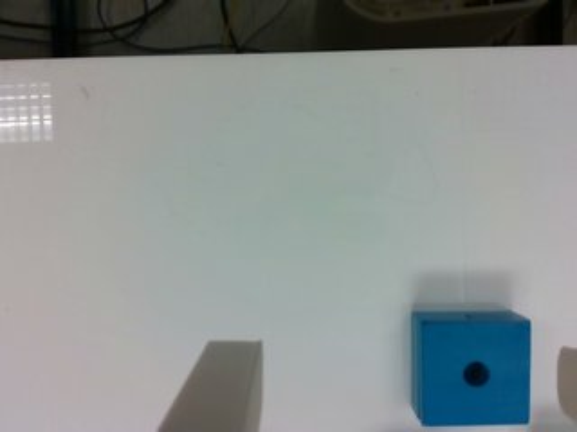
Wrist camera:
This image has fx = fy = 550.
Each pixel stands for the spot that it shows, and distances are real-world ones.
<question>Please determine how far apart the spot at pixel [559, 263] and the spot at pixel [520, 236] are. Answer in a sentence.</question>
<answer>The vector from the spot at pixel [559, 263] to the spot at pixel [520, 236] has a length of 3.3 cm.</answer>
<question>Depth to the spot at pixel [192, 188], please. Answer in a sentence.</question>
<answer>As far as I can tell, the spot at pixel [192, 188] is 38.0 cm from the camera.</answer>
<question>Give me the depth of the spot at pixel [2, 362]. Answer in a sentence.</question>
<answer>The camera sees the spot at pixel [2, 362] at a depth of 38.2 cm.</answer>
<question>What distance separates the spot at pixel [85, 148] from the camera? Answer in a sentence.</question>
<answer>The camera is separated from the spot at pixel [85, 148] by 37.8 cm.</answer>
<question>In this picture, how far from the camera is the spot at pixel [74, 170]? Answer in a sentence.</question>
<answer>Seen from the camera, the spot at pixel [74, 170] lies at a depth of 37.9 cm.</answer>
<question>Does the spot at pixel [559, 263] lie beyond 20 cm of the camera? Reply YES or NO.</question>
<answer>YES</answer>
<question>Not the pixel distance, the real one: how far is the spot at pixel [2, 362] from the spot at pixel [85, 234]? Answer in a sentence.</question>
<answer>Going straight from the spot at pixel [2, 362] to the spot at pixel [85, 234] covers 10.5 cm.</answer>
